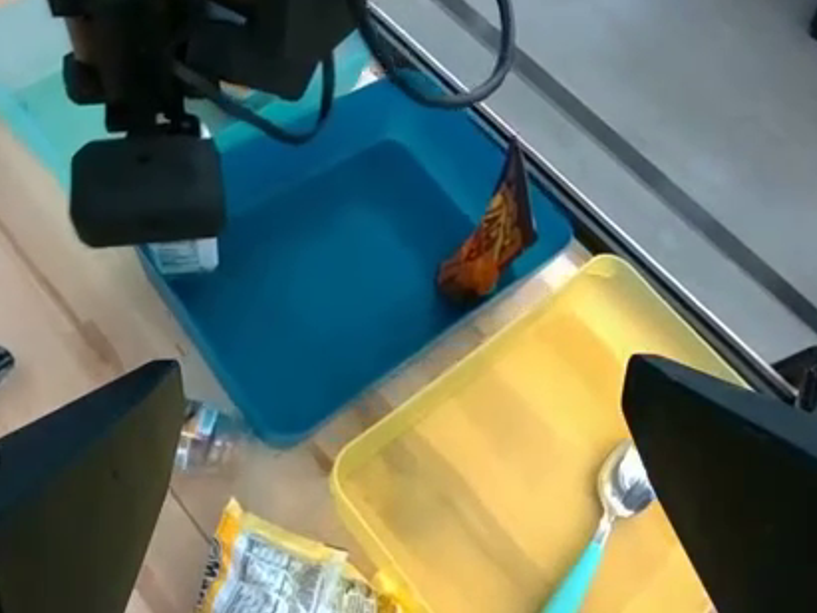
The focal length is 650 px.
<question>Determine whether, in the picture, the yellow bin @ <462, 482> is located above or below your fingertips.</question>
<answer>below</answer>
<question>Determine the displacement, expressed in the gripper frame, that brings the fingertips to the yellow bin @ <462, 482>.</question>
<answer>5.6 centimeters right, 21.1 centimeters down, 25.1 centimeters forward</answer>
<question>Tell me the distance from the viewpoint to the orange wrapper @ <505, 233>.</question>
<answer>41.9 centimeters</answer>
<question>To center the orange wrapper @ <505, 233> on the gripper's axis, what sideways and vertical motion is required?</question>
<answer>8.4 centimeters right, 6.1 centimeters down</answer>
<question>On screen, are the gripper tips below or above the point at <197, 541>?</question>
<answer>above</answer>
